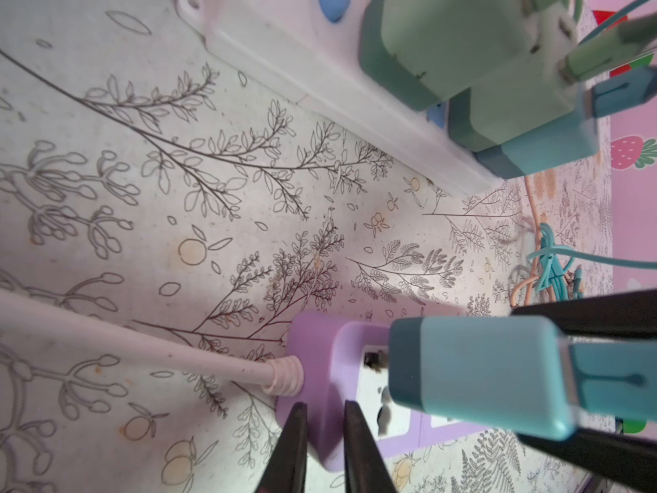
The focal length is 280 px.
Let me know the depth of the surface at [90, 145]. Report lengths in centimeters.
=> I'd say 7.9 centimeters.
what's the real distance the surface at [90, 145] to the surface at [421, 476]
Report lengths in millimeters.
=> Close to 215 millimeters.
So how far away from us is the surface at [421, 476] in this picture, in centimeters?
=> It's about 16.0 centimeters away.
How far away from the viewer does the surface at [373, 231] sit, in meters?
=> 0.145 meters.
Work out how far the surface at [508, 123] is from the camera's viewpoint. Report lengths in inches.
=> I'd say 4.8 inches.
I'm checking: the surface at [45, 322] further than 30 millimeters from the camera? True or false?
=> True
